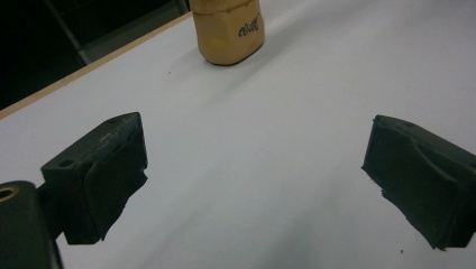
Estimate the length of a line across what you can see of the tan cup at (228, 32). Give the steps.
Real span ≈ 7.9 cm
Edge pixels: (197, 32), (264, 32)
Apparent span = 264 − 197 = 67 px
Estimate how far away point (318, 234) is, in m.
0.132
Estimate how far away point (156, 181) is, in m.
0.185
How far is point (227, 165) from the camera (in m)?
0.181
